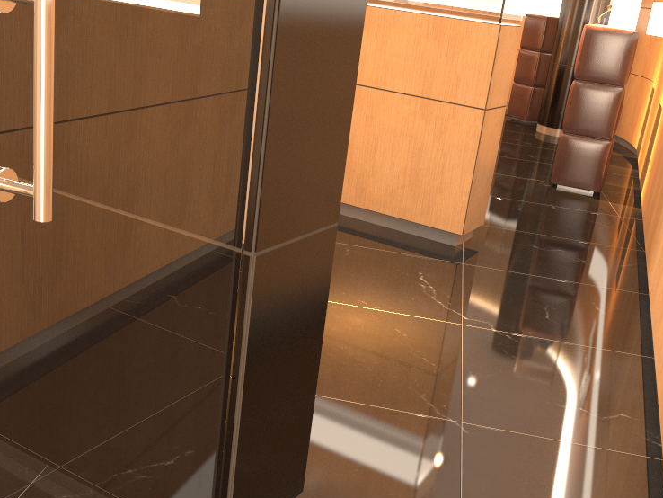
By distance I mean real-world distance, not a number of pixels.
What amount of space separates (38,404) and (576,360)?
10.0 ft

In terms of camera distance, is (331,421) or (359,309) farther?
(359,309)

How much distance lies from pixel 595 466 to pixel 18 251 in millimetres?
2431

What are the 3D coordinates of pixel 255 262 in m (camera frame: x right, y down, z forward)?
(-0.18, 0.03, 1.89)

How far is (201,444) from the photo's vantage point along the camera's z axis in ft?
6.24

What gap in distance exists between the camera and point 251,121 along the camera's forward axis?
1.77 meters

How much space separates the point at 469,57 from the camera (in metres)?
4.95

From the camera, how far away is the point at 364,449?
2.86 metres

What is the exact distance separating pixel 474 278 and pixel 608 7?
356 cm

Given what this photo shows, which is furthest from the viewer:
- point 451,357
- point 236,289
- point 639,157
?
point 639,157

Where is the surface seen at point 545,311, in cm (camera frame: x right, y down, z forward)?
(119, 35, 439)

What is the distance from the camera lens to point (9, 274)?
112cm

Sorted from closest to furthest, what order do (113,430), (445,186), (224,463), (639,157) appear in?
(113,430)
(224,463)
(445,186)
(639,157)

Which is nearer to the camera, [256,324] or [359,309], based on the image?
[256,324]

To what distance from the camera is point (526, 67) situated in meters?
11.4

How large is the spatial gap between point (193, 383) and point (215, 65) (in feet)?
2.30

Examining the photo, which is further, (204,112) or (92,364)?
(204,112)

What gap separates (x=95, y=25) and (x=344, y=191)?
4.46m

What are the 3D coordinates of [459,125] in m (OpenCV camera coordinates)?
(0.82, -0.79, 5.08)

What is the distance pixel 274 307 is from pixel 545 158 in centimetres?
748

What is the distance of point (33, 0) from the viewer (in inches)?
38.0

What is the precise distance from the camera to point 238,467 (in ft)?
6.84

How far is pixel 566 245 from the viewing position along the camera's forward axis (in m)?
5.68
